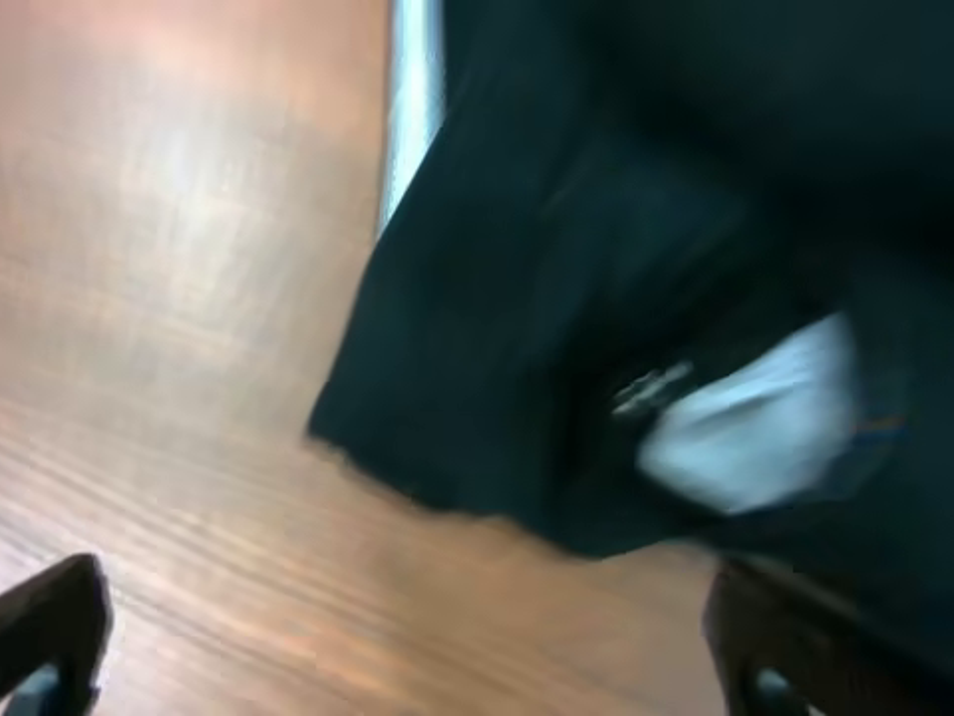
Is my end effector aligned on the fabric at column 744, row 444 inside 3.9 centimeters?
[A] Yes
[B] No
B

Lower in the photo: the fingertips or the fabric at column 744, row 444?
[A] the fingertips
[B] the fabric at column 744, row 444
A

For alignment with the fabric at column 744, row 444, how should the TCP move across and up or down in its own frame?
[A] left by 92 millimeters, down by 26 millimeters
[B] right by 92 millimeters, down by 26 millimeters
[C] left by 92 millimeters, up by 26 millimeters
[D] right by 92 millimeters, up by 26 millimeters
B

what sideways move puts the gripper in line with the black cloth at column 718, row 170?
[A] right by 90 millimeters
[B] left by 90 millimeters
A

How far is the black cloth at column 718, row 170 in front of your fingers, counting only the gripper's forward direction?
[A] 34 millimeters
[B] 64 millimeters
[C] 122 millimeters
C

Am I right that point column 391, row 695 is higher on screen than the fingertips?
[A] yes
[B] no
B

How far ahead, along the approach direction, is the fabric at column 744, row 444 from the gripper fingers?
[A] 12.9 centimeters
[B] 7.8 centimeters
B

